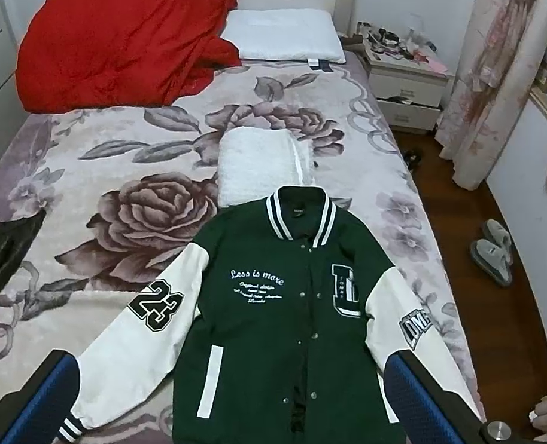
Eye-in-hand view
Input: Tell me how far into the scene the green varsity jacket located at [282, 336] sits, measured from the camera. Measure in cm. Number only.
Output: 69.1
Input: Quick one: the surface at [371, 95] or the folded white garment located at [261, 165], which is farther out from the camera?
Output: surface at [371, 95]
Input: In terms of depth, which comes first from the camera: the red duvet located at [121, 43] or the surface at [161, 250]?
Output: surface at [161, 250]
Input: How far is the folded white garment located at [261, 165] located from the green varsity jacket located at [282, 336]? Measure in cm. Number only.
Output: 43.4
